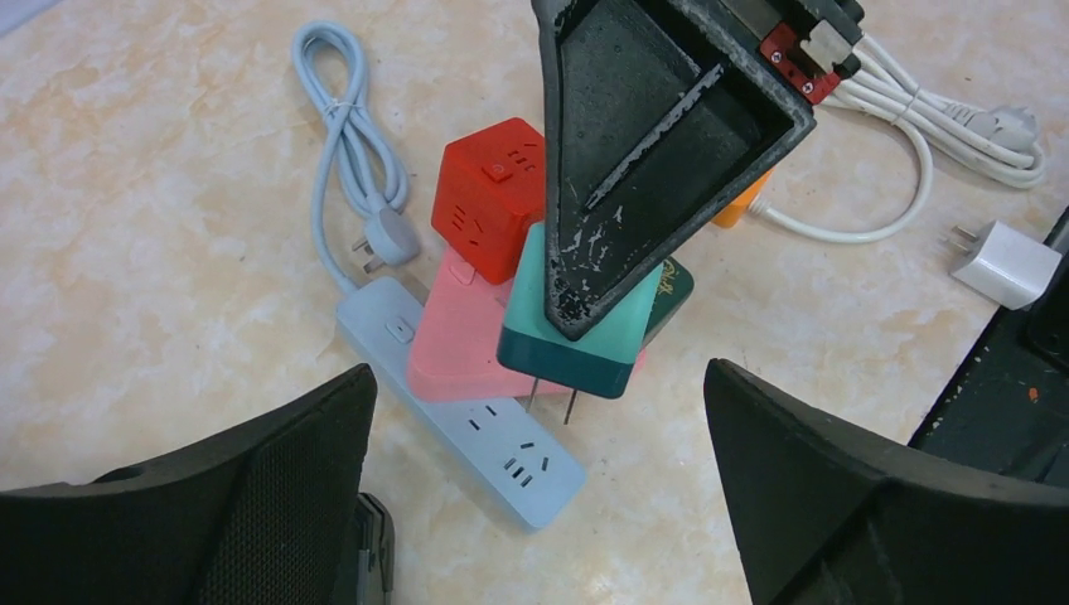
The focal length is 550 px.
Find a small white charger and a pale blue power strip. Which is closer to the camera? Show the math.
Small white charger: pixel (1007, 265), depth ~ 33.8 cm
Pale blue power strip: pixel (525, 466), depth ~ 29.2 cm
Depths: 29.2 < 33.8
Closer to the camera: pale blue power strip
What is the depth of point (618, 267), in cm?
14.6
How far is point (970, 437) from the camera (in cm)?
32.7
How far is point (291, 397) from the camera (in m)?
0.337
